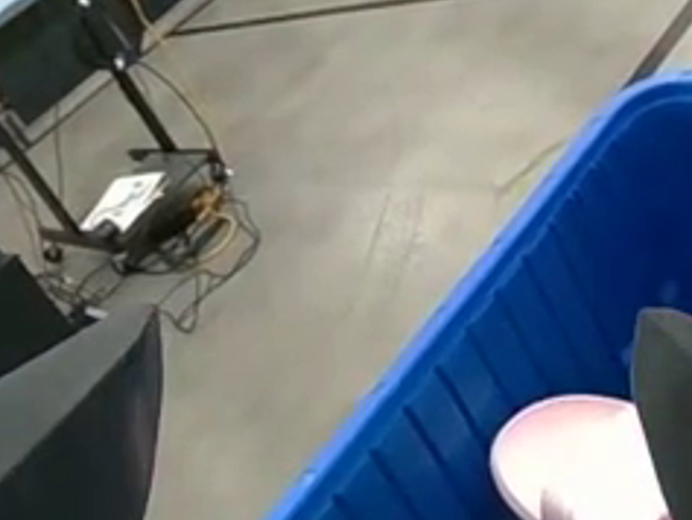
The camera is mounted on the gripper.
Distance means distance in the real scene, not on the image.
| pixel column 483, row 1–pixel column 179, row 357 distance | 6.0 feet |
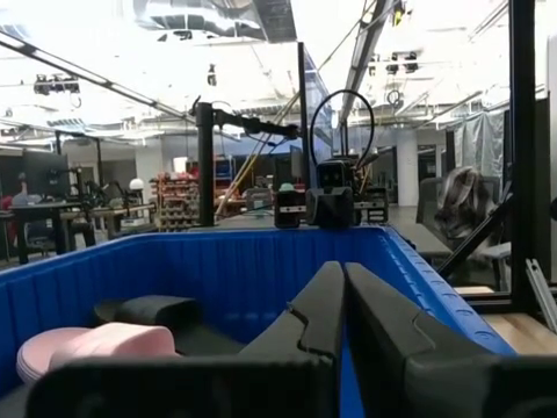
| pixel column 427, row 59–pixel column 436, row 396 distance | 17.3 feet |
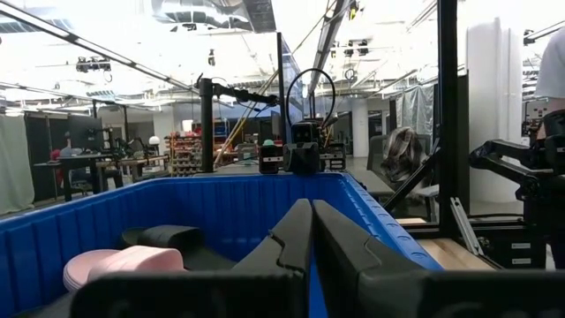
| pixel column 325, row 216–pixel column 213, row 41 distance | 17.5 feet |
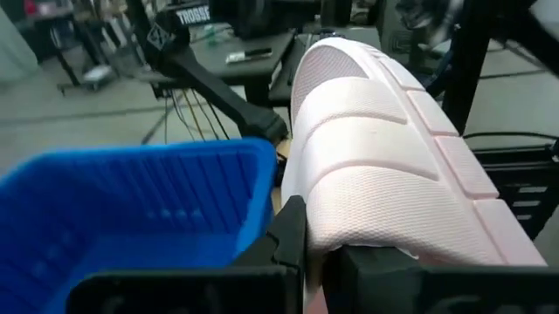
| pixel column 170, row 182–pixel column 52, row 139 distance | 10.2 feet |
